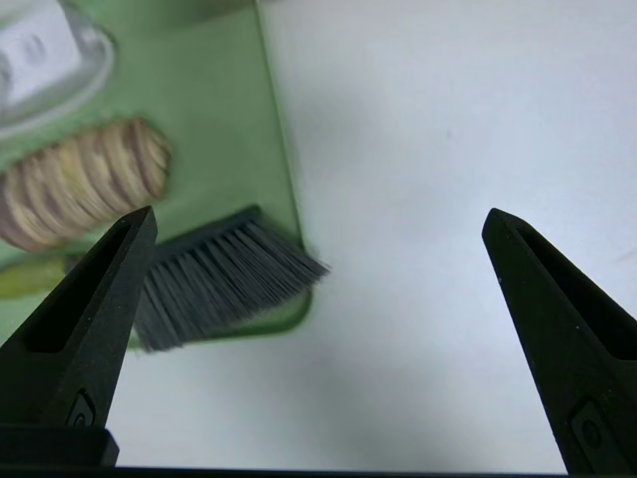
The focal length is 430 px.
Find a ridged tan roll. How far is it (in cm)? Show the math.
Location: (93, 178)
Edges: (60, 142), (97, 225)
Apparent span = sqrt((97 - 60)^2 + (225 - 142)^2) = 91 px
True span ≈ 6.2 cm
Distance from the camera = focal length * true span / apparent span = 430 * 6.2 / 91 = 29.3 cm
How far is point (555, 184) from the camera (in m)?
0.267
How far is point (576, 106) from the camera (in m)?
0.257
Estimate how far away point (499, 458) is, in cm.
30.8
